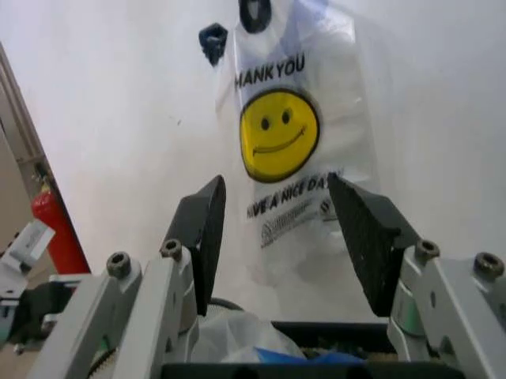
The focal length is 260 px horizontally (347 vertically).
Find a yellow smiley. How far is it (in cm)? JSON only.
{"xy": [280, 125], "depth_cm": 43.5}
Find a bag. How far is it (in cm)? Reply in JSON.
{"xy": [292, 106], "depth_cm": 44.0}
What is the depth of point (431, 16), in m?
0.355
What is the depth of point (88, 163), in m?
0.734
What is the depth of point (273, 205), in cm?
43.2
